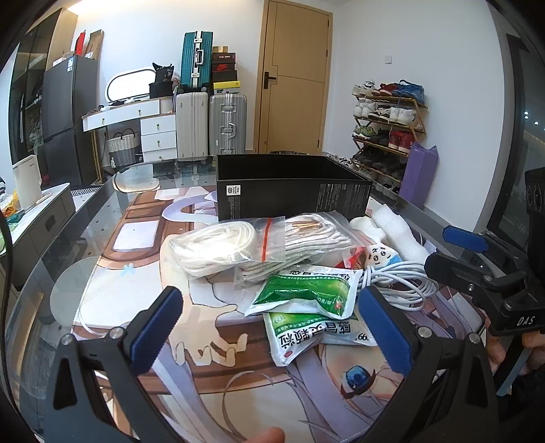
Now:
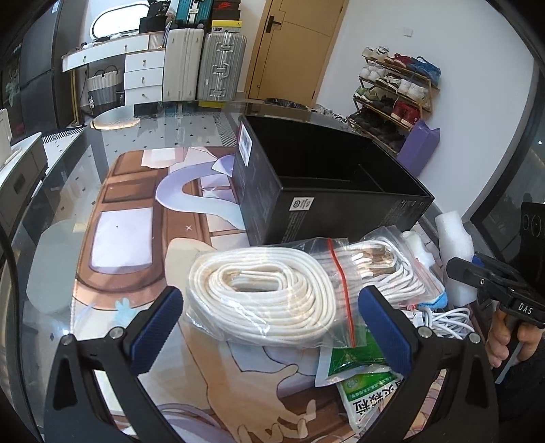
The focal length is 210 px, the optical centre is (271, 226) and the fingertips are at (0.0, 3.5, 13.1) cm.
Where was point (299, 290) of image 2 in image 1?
[230, 235]
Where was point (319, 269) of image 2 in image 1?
[247, 226]
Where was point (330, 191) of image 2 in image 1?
[256, 179]
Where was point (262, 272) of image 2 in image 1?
[213, 232]
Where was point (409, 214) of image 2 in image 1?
[347, 199]
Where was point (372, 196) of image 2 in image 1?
[298, 182]
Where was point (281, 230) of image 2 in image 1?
[228, 213]
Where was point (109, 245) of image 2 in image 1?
[126, 239]
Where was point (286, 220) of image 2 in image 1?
[227, 204]
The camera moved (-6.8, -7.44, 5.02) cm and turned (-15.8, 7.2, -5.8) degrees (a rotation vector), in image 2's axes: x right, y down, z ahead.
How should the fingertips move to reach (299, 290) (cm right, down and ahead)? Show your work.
In image 1: (230, 235)
Lens distortion: small
Without the rotation = (230, 235) rotated by (15.8, -7.2, 5.8) degrees = (202, 170)
Parallax in y = 170 − 290 = -120 px
Pixels from centre = 170 − 226 = -56 px
Depth = (focal length × move down − pixels from centre × move ahead) / parallax = (210 × (-7.44) − (-56) × 5.02) / (-120) = (-1562.4 − (-281.12)) / (-120) = -1281.28 / (-120) = 10.7 cm
Right of the camera ≈ 1.5 cm
Down from the camera ≈ 3.4 cm
Offset = (right, down, depth) − fingertips = (1.5, 3.4, 10.7) − (0.0, 3.5, 13.1) = (1.5, -0.1, -2.4) cm
Between the fingers? yes
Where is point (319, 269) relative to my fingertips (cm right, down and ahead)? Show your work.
In image 1: (247, 226)
Lens distortion: small
Without the rotation = (247, 226) rotated by (15.8, -7.2, 5.8) degrees = (221, 162)
Parallax in y = 162 − 269 = -107 px
Pixels from centre = 162 − 226 = -64 px
Depth = (focal length × move down − pixels from centre × move ahead) / parallax = (210 × (-7.44) − (-64) × 5.02) / (-107) = (-1562.4 − (-321.28)) / (-107) = -1241.12 / (-107) = 11.6 cm
Right of the camera ≈ 2.8 cm
Down from the camera ≈ 2.5 cm
Offset = (right, down, depth) − fingertips = (2.8, 2.5, 11.6) − (0.0, 3.5, 13.1) = (2.8, -1.0, -1.5) cm
Between the fingers? maybe
